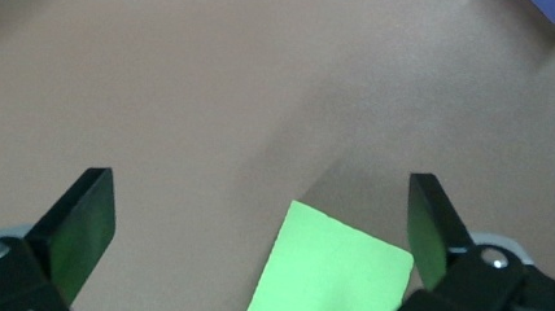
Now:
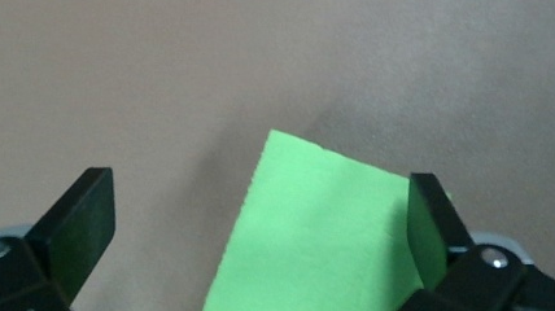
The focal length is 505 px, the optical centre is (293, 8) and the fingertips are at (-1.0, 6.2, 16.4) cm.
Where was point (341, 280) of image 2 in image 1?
out of view
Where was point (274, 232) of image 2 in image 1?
[295, 298]
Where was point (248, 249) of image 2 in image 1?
[271, 309]
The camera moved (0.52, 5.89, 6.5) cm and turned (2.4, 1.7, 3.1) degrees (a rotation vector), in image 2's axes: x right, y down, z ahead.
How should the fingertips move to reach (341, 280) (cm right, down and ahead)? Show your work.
Same point in image 1: out of view, so can't triangulate
Estimated depth ≈ 14.2 cm
Right of the camera ≈ 1.4 cm
Down from the camera ≈ 7.8 cm
Offset = (right, down, depth) − fingertips = (1.4, 7.8, 14.2) − (-1.0, 6.2, 16.4) = (2.4, 1.6, -2.2) cm
Between the fingers? maybe
